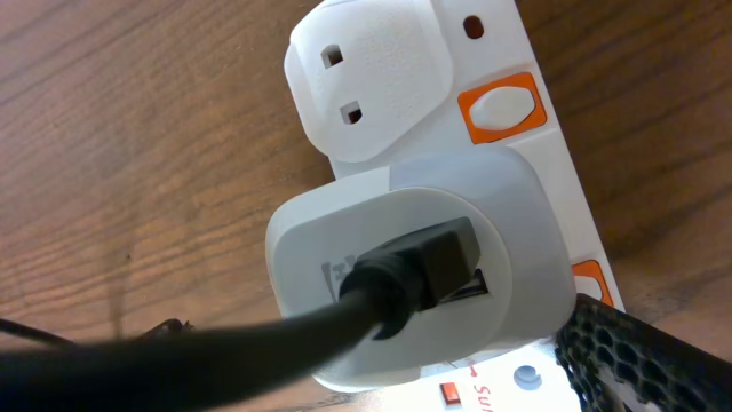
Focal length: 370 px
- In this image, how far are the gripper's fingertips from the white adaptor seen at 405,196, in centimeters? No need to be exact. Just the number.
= 4
